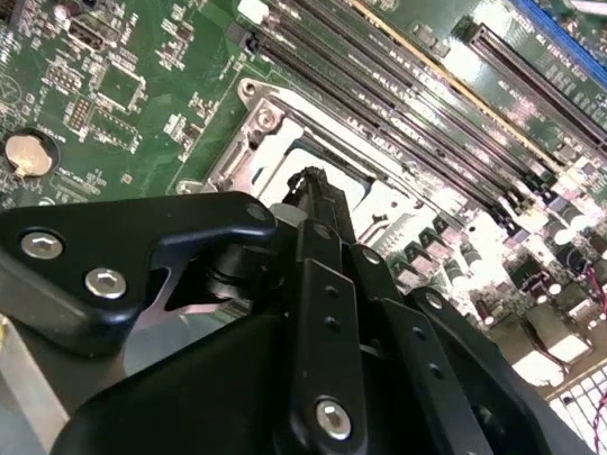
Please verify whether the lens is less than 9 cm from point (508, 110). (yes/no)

No

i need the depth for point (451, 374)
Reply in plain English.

I'd say 8.7 cm.

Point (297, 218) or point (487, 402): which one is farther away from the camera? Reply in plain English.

Point (297, 218) is the more distant one.

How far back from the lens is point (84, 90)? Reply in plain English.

18.4 cm, roughly.

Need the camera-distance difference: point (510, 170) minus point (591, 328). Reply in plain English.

Estimated -3.3 cm.

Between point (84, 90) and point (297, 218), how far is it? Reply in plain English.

approx 11.8 cm

